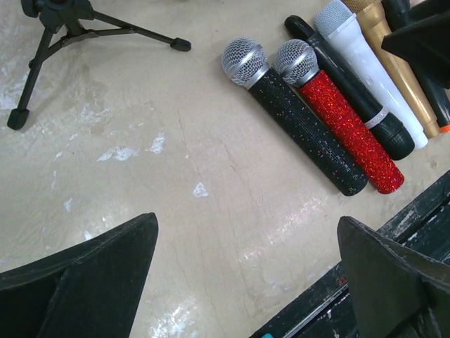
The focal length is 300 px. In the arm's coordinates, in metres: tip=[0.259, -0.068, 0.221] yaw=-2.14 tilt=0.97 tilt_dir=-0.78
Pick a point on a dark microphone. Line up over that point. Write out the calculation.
Dark microphone: pixel (244, 61)
Spot straight below the gripper: (201, 208)
Offset right in the image ≈ 0.035 m
Offset up in the image ≈ 0.157 m
Image right, in the arm's axes = (cos(yaw), sin(yaw)) = (cos(-2.14), sin(-2.14)) = (-0.539, -0.842)
Image up, in the arm's axes = (-sin(yaw), cos(yaw)) = (0.842, -0.539)
Move = offset right × image right + offset up × image up = 0.035 × (-0.539, -0.842) + 0.157 × (0.842, -0.539) = (0.113, -0.114) m
Goal = tip + move = (0.259, -0.068) + (0.113, -0.114) = (0.372, -0.182) m
Length of the move = √(0.113² + (-0.114)²) = 0.161 m
Lined up before the move (within 0.02 m)? 0.161 ≥ 0.02, so no
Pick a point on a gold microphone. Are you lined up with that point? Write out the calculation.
Gold microphone: pixel (397, 68)
Spot straight below the gripper: (201, 208)
Offset right in the image ≈ 0.257 m
Offset up in the image ≈ 0.190 m
Image right, in the arm's axes = (cos(yaw), sin(yaw)) = (cos(-2.14), sin(-2.14)) = (-0.539, -0.842)
Image up, in the arm's axes = (-sin(yaw), cos(yaw)) = (0.842, -0.539)
Move = offset right × image right + offset up × image up = 0.257 × (-0.539, -0.842) + 0.190 × (0.842, -0.539) = (0.021, -0.319) m
Goal = tip + move = (0.259, -0.068) + (0.021, -0.319) = (0.280, -0.387) m
Length of the move = √(0.021² + (-0.319)²) = 0.320 m
Lined up (within 0.02 m)? 0.320 ≥ 0.02, so no
